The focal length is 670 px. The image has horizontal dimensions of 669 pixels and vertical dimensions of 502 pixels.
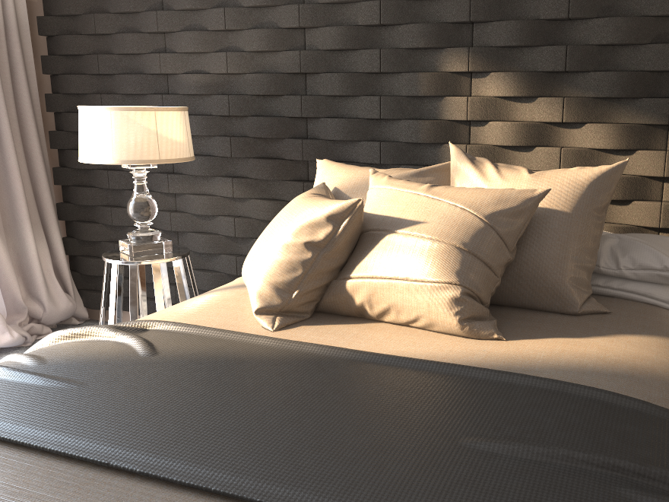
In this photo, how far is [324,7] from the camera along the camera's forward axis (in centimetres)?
301

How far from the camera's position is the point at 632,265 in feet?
7.08

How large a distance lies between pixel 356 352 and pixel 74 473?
2.20 ft

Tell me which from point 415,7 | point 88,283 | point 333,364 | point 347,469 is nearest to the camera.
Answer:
point 347,469

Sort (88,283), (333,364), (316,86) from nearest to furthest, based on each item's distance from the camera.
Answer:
(333,364) → (316,86) → (88,283)

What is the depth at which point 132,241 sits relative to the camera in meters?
3.05

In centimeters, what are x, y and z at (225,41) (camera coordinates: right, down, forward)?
(-51, -100, 330)

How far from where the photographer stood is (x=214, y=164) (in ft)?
11.3

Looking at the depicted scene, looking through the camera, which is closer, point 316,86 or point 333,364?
point 333,364

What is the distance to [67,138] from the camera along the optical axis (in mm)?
3881

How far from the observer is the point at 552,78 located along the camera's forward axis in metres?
2.61

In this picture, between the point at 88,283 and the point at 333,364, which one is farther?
the point at 88,283

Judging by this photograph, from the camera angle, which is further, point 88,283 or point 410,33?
point 88,283

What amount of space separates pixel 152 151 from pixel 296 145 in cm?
67

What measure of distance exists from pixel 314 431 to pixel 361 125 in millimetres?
1947

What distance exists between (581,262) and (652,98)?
33.6 inches

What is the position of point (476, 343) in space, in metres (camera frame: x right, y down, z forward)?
(0.39, 0.25, 1.79)

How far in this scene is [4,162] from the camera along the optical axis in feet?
12.1

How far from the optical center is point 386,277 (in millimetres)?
1917

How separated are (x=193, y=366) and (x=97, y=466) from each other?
39 centimetres

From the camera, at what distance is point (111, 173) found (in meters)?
3.75

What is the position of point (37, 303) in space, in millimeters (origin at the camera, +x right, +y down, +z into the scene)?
(-1581, 284, 3833)

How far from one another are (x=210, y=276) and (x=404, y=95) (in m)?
1.41
